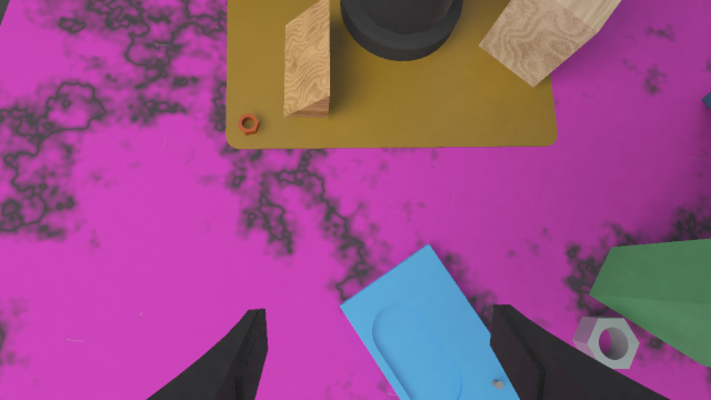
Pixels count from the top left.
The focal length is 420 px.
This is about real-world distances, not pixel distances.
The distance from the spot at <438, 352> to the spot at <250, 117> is 8.0 inches.
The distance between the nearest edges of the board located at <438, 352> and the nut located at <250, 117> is 5.1 inches.
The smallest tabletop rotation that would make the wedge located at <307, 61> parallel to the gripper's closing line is 90 deg.
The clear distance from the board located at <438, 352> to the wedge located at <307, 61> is 4.5 inches.
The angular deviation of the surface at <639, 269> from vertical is 0 deg.
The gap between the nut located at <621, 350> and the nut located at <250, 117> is 10.3 inches.
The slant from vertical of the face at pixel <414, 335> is 90 deg.
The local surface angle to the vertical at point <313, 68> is 38 deg.
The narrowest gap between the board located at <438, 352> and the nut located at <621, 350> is 1.9 inches.
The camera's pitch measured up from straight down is 11 deg.
